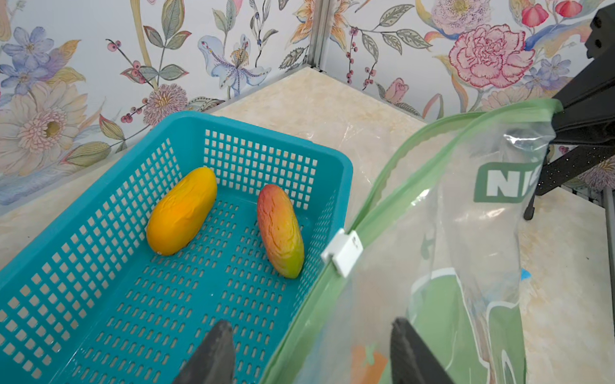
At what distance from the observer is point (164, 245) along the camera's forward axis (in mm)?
398

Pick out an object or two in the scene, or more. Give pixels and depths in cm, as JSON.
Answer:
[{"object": "basket", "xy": [256, 159], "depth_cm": 46.7}]

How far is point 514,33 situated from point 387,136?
318mm

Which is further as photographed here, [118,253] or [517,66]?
[517,66]

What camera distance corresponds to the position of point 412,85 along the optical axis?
80.8 cm

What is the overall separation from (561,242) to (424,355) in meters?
0.608

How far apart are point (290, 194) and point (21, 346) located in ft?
1.004

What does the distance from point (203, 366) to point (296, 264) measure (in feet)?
1.068

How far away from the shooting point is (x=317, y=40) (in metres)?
0.878

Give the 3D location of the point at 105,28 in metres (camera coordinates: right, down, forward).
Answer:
(-0.280, -0.214, 0.443)

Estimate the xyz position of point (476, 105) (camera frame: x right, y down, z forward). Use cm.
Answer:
(39.2, -19.0, 74.2)

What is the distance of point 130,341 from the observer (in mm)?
354

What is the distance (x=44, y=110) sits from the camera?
1.431ft

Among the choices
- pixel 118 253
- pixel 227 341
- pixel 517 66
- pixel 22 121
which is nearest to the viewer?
pixel 227 341

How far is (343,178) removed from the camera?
41.5cm

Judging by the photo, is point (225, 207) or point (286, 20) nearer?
point (225, 207)

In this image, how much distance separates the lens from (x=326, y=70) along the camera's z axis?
0.931 m

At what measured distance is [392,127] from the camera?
0.708m
